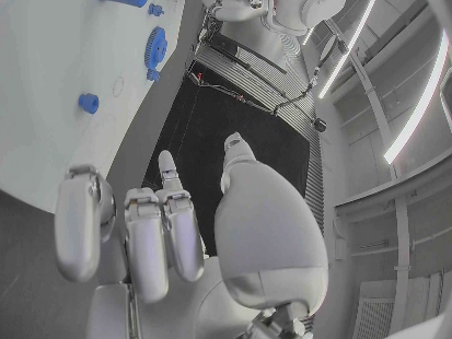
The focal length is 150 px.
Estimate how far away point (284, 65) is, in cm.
61.4
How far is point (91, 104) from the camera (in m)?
0.090
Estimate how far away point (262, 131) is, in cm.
113.0
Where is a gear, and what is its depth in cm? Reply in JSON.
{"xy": [155, 47], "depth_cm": 19.7}
